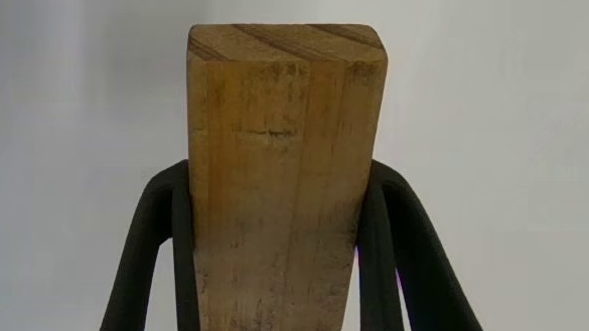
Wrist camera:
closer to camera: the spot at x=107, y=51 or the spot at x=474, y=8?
The spot at x=107, y=51.

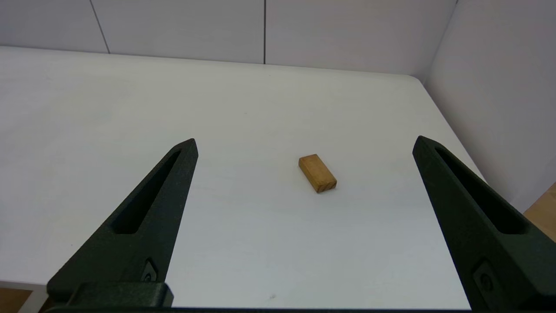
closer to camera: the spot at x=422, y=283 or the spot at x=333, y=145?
The spot at x=422, y=283.

